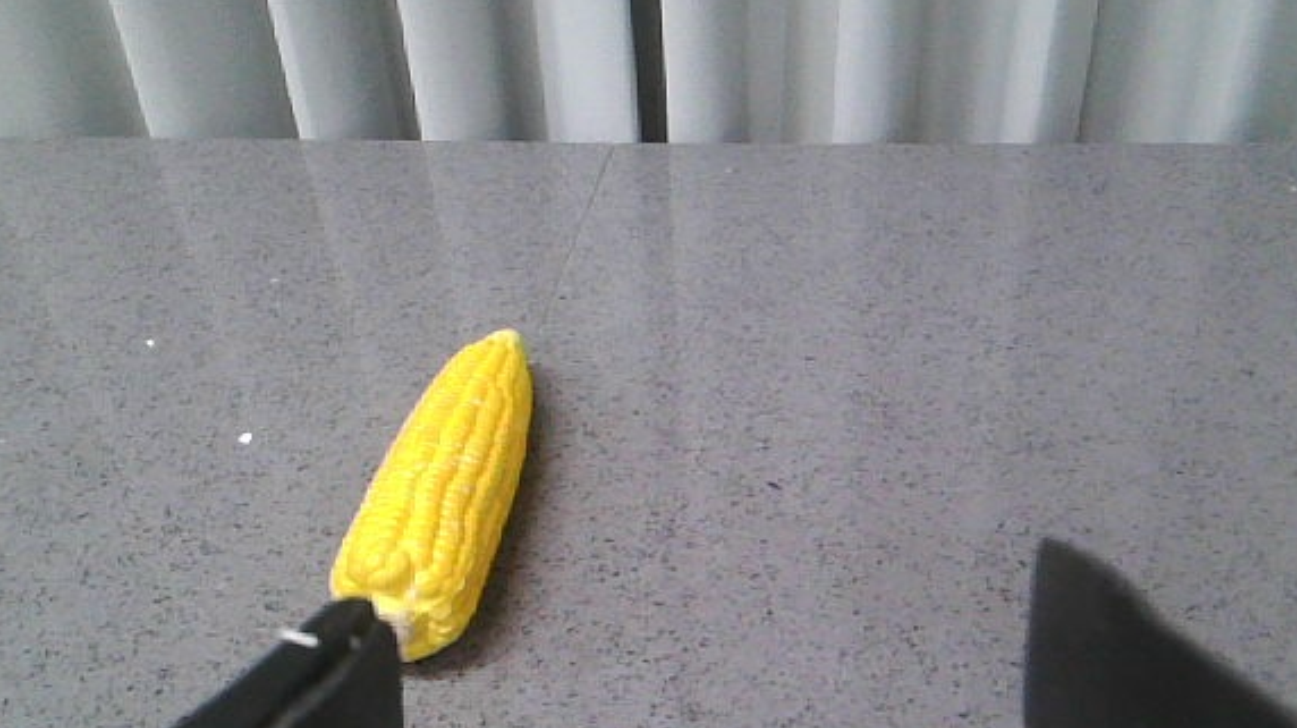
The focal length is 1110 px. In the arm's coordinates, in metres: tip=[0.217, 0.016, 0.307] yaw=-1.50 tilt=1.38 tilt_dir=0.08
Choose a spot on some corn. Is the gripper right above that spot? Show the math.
Corn: at (420, 543)
Where the gripper would land: below the image
Gap right in the image ~ -0.104 m
Gap up in the image ~ 0.194 m
Image right, in the arm's axes = (cos(yaw), sin(yaw)) = (cos(-1.50), sin(-1.50)) = (0.071, -0.997)
Image up, in the arm's axes = (-sin(yaw), cos(yaw)) = (0.997, 0.071)
Move = gap right * image right + gap up * image up = -0.104 * (0.071, -0.997) + 0.194 * (0.997, 0.071) = (0.186, 0.117) m
Target = tip + move = (0.217, 0.016) + (0.186, 0.117) = (0.403, 0.133) m
Distance to move = sqrt(0.186**2 + 0.117**2) = 0.220 m
Lined up (within 0.02 m)? 0.220 >= 0.02, so no
